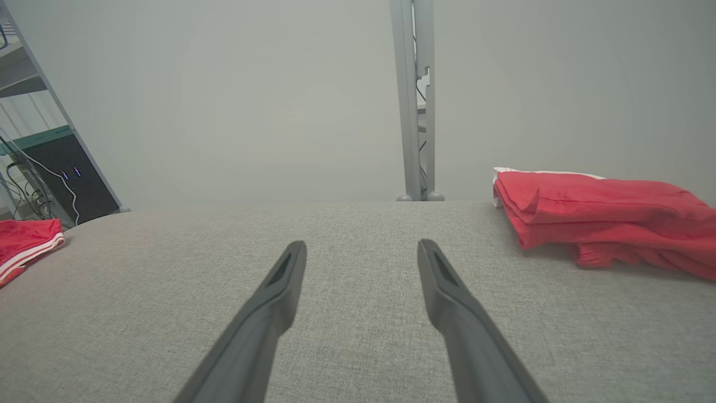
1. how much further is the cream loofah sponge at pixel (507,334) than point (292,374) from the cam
I can't answer that: there isn't a cream loofah sponge in the photo.
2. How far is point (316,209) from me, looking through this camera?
Approx. 37.8 cm
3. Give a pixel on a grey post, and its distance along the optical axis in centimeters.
(414,101), 55.5 cm
